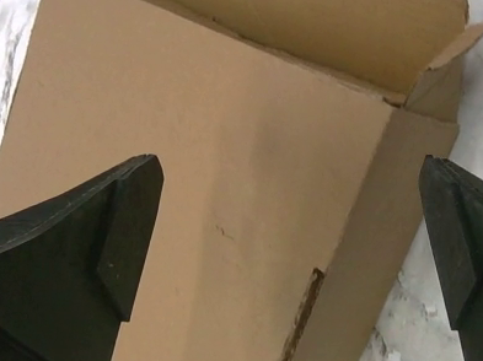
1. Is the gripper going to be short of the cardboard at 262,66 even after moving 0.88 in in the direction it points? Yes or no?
yes
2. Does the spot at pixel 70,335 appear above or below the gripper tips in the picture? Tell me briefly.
In the picture, the spot at pixel 70,335 is below the gripper tips.
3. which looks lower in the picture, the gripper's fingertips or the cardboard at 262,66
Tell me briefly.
In the picture, the gripper's fingertips appear lower than the cardboard at 262,66.
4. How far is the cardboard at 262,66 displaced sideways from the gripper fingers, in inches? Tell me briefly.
Taken left-right from the claw, the cardboard at 262,66 is located 0.5 in left.
